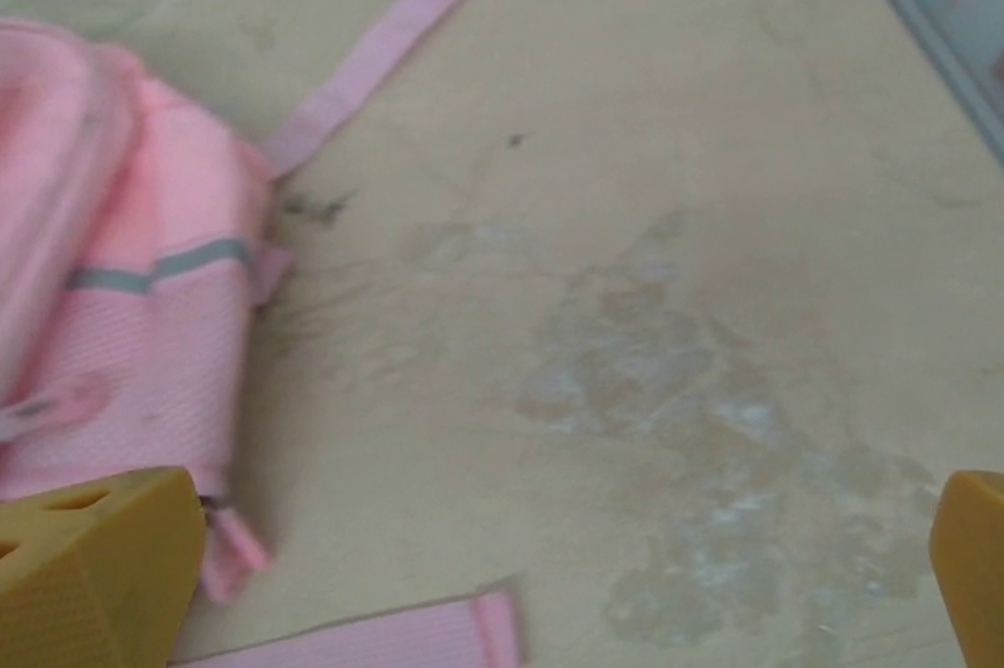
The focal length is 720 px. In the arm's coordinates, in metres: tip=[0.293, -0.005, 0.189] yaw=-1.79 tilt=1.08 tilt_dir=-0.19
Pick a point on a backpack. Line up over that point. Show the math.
Backpack: at (104, 248)
Where the gripper would land: (604, 661)
Error right in the picture: about -0.195 m
Error up in the picture: about 0.141 m
Picture right, in the arm's axes = (cos(yaw), sin(yaw)) = (cos(-1.79), sin(-1.79)) = (-0.217, -0.976)
Picture up, in the arm's axes = (-sin(yaw), cos(yaw)) = (0.976, -0.217)
Move = error right * picture right + error up * picture up = -0.195 * (-0.217, -0.976) + 0.141 * (0.976, -0.217) = (0.180, 0.160) m
New position = tip + move = (0.293, -0.005) + (0.180, 0.160) = (0.473, 0.155) m
Length of the move = sqrt(0.180^2 + 0.160^2) = 0.241 m
Lined up already (within 0.02 m)? 0.241 >= 0.02, so no
